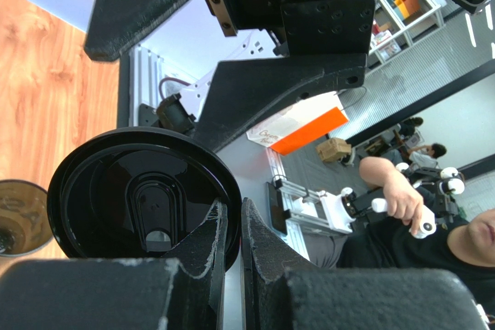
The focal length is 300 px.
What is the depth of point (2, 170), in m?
0.42
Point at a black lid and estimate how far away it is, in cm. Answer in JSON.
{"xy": [138, 182], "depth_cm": 14.5}
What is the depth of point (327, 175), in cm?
388.9
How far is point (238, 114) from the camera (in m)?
0.19
